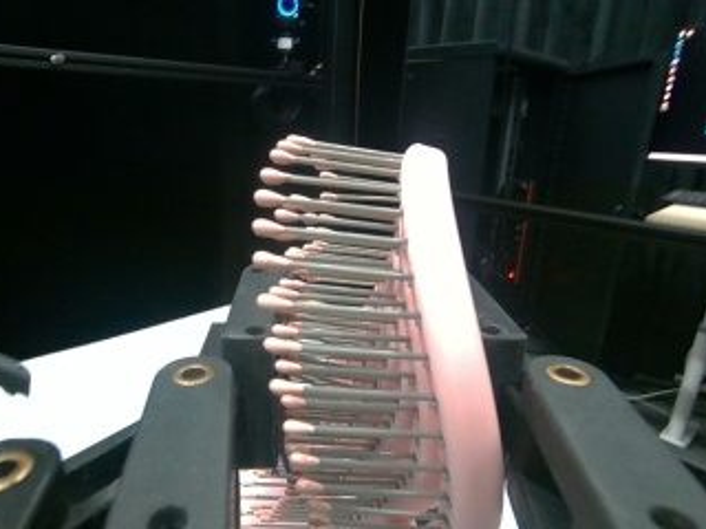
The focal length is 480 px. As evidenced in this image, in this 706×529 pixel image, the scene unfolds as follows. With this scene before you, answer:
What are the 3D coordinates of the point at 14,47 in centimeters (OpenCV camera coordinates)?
(-68.1, -43.9, 90.1)

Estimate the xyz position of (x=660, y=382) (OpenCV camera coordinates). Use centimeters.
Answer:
(106.9, 41.3, 176.9)

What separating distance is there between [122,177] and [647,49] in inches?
71.83

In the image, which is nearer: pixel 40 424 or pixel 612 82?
pixel 40 424

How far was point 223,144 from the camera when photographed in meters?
1.344

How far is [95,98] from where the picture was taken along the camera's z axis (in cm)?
107.8

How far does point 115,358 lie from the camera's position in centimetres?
50.7

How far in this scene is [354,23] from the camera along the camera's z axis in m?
1.409

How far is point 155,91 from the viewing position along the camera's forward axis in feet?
3.852

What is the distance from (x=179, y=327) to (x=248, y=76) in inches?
34.80

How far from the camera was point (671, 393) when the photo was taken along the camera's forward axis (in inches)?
69.01

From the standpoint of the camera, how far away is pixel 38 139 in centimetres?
101.3

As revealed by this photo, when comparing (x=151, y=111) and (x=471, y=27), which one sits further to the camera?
(x=471, y=27)

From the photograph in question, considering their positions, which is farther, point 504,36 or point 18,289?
point 504,36

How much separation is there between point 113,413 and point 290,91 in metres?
1.215

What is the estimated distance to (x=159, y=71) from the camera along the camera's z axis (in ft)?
3.592

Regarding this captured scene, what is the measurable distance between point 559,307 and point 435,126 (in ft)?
2.752
